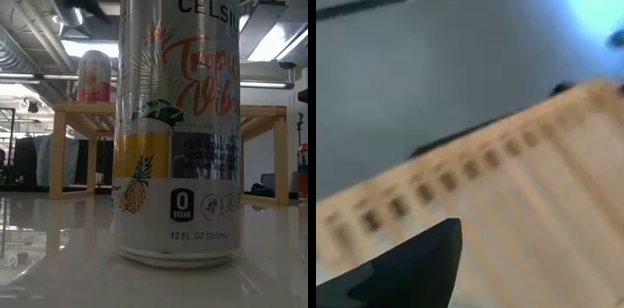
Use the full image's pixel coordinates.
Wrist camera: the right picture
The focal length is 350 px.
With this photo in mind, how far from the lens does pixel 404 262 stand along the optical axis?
3.03 inches

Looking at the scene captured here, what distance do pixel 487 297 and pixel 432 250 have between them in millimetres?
251

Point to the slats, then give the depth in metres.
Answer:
(540, 211), 0.356 metres

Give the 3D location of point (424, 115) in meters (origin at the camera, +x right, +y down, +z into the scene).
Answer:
(-0.180, -0.160, 1.507)

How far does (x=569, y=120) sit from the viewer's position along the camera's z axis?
42.3 centimetres

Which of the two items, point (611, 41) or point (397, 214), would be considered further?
point (611, 41)

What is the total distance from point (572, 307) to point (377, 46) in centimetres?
154.3

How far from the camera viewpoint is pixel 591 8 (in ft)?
6.612

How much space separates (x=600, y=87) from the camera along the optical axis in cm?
45.8

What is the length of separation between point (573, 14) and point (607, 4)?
0.286m

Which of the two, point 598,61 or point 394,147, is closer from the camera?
point 394,147

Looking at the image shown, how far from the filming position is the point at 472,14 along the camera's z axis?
1.825 metres

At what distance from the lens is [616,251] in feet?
1.134

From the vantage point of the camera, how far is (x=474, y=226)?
0.340 m

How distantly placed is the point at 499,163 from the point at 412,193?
0.096m

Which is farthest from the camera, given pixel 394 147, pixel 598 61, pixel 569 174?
pixel 598 61

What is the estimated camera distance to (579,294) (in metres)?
0.320

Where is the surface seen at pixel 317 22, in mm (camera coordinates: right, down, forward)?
(-641, -562, 1646)
